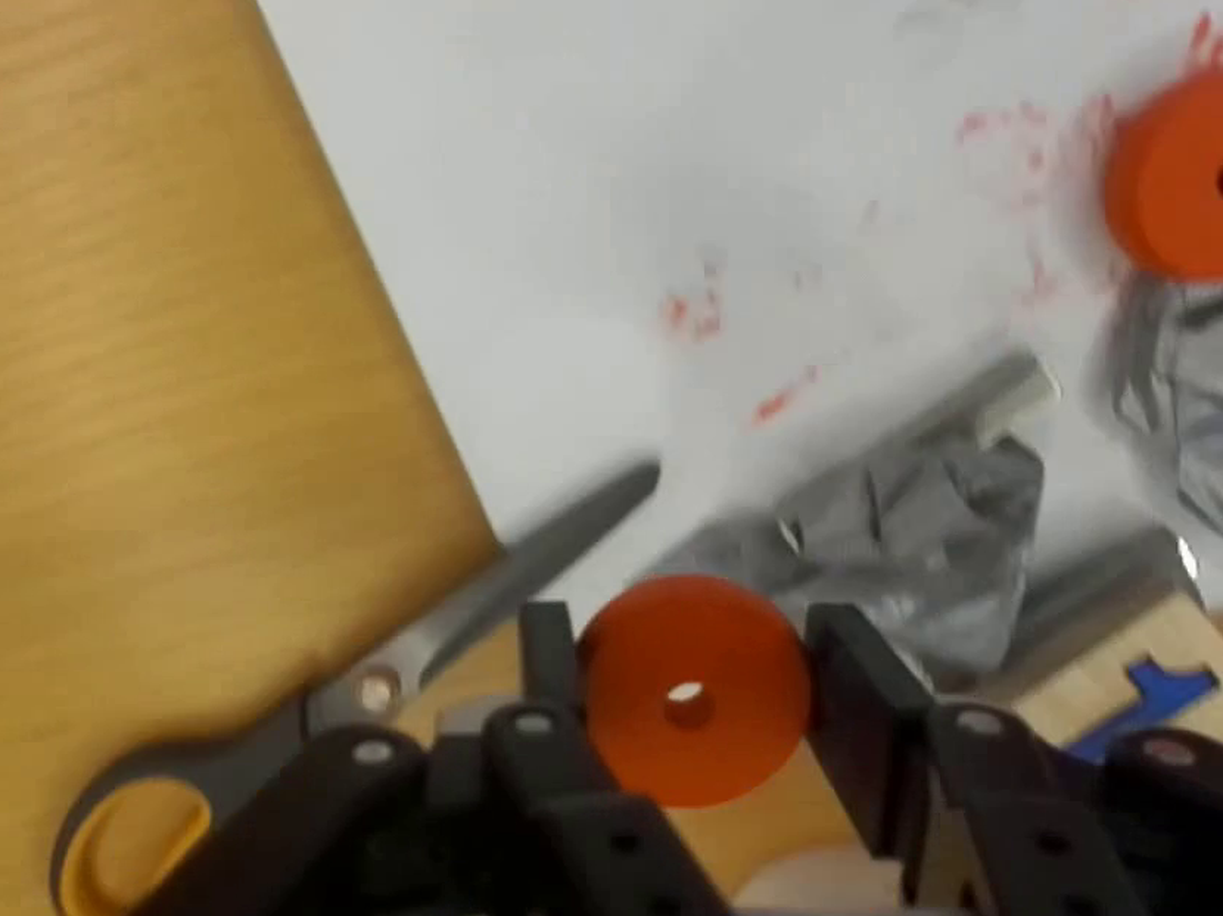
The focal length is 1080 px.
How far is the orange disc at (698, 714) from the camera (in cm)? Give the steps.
Physical size ≈ 3.6 cm
Edge pixels: (689, 575), (705, 807)
Size in pixels = √((705 − 689)² + (807 − 575)²) = 233 px
Distance = focal length × physical size ÷ size in pixels = 1080 × 3.6 ÷ 233 = 16.7 cm
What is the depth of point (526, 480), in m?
0.234
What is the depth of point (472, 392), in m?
0.226
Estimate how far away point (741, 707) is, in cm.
16.6
